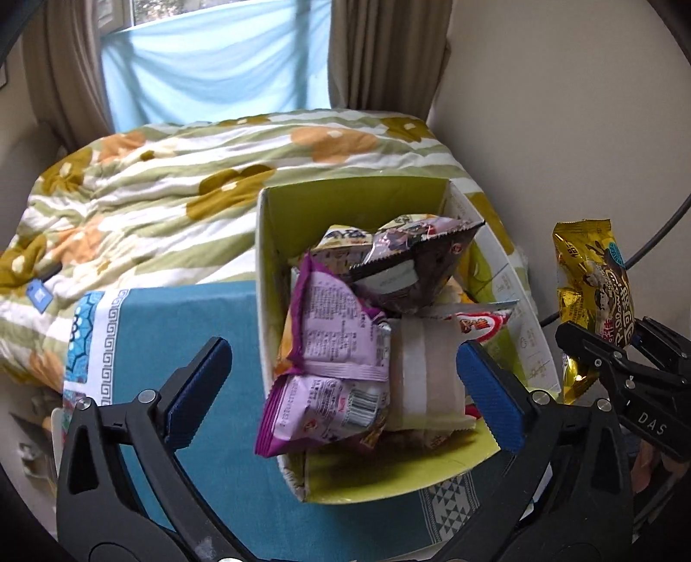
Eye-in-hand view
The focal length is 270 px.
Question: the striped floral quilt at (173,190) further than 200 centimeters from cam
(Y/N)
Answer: N.

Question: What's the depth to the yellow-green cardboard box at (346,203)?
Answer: 34.2 centimeters.

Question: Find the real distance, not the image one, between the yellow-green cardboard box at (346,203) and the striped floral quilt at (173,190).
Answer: 71.2 centimeters.

